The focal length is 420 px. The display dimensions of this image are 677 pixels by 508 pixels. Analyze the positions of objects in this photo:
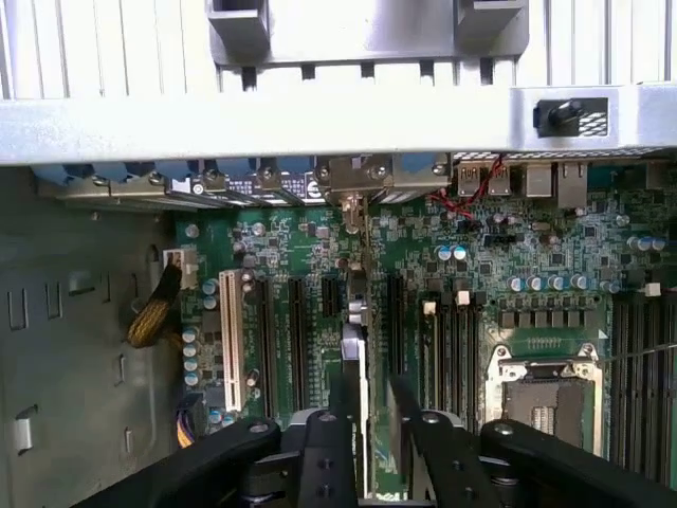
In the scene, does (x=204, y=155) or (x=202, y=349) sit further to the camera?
(x=202, y=349)

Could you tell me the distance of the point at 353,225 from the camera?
0.25 metres

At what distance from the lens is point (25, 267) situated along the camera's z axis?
146mm

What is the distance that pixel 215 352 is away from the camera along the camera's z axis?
0.867ft

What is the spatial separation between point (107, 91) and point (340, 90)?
0.23m

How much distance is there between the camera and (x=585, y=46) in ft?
0.89

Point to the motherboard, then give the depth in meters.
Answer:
[529, 275], 0.261 meters

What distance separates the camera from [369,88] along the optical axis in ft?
0.35

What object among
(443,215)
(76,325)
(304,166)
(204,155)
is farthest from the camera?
(443,215)

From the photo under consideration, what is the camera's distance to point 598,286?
262mm

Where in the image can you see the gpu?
(357, 318)

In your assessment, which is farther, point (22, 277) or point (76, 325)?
point (76, 325)

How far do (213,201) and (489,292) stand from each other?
174 mm

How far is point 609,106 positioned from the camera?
108 mm

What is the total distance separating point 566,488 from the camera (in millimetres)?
85

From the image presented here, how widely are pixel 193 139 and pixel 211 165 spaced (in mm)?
42

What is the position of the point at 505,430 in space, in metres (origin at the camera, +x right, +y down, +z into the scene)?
(0.041, 0.042, 0.101)

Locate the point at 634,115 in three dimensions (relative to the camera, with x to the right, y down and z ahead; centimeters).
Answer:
(7.7, -3.7, 10.8)

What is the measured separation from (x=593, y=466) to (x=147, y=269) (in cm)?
22.6
